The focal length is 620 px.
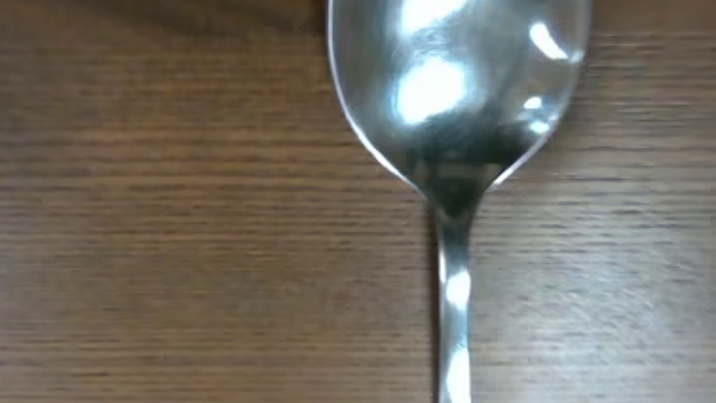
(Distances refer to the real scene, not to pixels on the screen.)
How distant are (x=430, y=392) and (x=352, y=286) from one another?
36mm

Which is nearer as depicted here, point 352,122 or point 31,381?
point 352,122

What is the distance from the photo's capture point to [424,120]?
10.9cm

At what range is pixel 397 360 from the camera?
0.462ft

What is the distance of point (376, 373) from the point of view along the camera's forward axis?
143mm

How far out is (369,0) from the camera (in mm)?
102

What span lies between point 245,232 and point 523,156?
0.057m

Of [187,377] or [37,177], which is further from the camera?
[187,377]

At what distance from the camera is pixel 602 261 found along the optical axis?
0.415ft

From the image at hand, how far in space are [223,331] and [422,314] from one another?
0.148 ft

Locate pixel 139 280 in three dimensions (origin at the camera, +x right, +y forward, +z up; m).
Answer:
(-0.046, 0.134, -0.017)

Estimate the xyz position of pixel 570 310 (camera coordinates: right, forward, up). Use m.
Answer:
(0.047, 0.132, -0.024)

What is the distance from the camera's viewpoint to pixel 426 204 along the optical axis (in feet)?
0.403

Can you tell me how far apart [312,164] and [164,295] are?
4.6 centimetres

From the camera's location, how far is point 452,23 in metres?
0.103

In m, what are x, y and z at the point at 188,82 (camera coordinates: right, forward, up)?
(-0.030, 0.115, 0.021)

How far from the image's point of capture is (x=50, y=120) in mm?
119

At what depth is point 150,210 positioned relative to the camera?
127 mm

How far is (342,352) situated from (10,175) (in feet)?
0.252

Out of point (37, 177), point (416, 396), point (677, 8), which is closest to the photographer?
point (677, 8)

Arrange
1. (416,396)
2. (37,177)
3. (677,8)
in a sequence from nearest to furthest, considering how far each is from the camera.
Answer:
1. (677,8)
2. (37,177)
3. (416,396)

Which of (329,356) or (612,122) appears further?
(329,356)
